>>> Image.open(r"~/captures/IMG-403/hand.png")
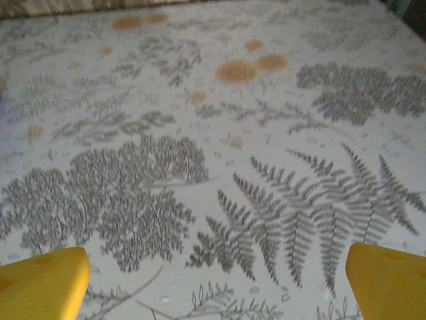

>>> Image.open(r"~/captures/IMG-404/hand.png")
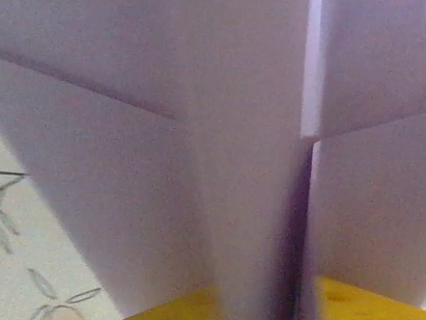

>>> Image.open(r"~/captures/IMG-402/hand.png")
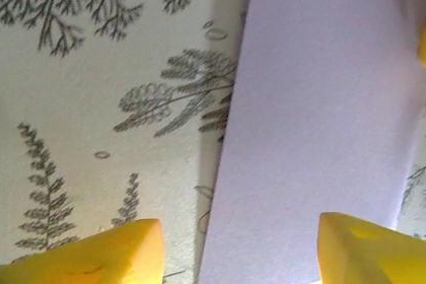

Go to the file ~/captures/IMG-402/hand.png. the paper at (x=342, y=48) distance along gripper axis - 5.0 centimeters.
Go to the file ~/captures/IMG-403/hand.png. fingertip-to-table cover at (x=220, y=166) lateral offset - Right by 0.3 centimeters.
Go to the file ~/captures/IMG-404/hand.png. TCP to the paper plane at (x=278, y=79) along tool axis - 1.3 centimeters.
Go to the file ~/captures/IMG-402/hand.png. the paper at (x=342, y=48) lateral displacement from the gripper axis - Right by 3.3 centimeters.
